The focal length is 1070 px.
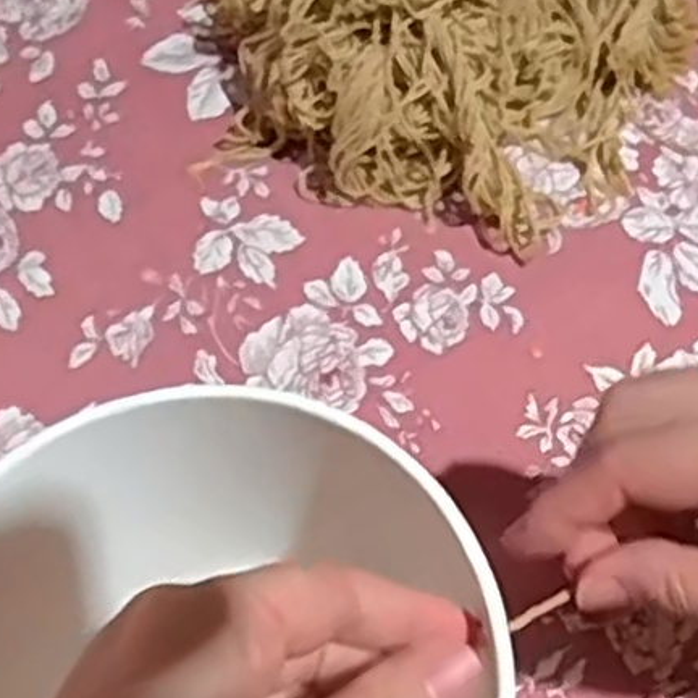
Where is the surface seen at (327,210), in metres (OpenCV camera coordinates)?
(-0.010, -0.064, 0.497)

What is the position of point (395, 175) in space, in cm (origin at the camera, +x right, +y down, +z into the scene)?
(2.1, -8.0, 48.9)

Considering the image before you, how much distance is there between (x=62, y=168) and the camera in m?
0.53

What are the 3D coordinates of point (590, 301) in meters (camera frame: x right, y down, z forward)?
(0.103, -0.020, 0.451)

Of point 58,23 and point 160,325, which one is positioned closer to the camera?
point 160,325

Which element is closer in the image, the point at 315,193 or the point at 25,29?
the point at 315,193

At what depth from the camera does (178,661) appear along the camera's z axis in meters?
0.22

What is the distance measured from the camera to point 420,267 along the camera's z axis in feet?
1.56

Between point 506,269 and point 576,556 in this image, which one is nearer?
point 576,556

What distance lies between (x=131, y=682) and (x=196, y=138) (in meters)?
0.36

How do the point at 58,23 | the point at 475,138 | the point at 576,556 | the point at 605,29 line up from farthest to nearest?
the point at 58,23 > the point at 605,29 > the point at 475,138 > the point at 576,556

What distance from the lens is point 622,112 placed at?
496 mm

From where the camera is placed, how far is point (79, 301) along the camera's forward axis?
1.622 feet

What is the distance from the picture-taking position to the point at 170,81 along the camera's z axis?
0.55m

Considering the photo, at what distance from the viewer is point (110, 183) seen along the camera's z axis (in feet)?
1.72

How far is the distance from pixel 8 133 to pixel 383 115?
0.663 feet

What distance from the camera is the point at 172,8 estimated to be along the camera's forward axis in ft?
1.89

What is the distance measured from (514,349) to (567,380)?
0.03m

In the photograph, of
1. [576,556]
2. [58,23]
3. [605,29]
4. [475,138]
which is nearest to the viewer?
[576,556]

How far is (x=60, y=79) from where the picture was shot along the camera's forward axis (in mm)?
561

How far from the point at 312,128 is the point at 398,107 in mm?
45

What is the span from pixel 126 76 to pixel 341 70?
0.15m

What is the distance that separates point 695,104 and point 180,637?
1.249ft
